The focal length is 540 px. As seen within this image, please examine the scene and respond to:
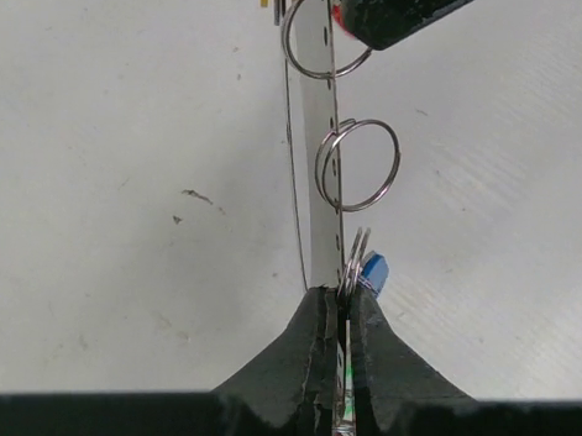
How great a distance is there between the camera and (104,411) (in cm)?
3.5

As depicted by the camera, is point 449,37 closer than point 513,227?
No

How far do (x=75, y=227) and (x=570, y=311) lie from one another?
0.854 feet

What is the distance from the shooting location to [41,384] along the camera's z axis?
287 millimetres

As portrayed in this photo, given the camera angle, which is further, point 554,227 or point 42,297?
point 42,297

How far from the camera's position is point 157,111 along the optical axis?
30.9 centimetres

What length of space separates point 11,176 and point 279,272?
6.40 inches

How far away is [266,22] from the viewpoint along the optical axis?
30.8 cm

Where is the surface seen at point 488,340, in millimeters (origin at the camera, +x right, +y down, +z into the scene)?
(97, 60, 252)

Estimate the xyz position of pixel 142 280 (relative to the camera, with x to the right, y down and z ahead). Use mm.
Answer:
(-76, 33, 290)

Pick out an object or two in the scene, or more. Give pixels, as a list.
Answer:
- keyring [393,156]

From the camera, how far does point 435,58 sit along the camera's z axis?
287 millimetres

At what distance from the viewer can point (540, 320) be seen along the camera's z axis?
9.81 inches

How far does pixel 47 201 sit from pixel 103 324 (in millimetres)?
76

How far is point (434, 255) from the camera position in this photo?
10.44 inches

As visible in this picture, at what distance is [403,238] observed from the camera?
10.62 inches

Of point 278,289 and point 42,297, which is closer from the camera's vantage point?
point 278,289

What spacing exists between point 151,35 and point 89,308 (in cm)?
15.6
